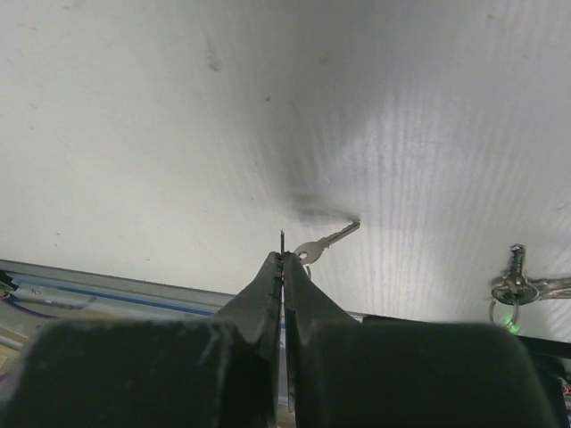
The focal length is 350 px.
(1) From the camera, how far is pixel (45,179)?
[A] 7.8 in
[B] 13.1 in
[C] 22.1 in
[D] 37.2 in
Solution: [A] 7.8 in
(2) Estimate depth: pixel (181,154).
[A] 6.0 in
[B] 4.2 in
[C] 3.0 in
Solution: [A] 6.0 in
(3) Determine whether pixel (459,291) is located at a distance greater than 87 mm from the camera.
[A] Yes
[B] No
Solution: [A] Yes
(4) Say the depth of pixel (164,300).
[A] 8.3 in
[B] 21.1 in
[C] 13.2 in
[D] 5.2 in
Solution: [C] 13.2 in
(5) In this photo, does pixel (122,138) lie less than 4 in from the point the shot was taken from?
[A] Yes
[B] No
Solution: [B] No
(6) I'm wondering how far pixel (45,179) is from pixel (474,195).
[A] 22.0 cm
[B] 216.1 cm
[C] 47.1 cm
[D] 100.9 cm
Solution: [A] 22.0 cm
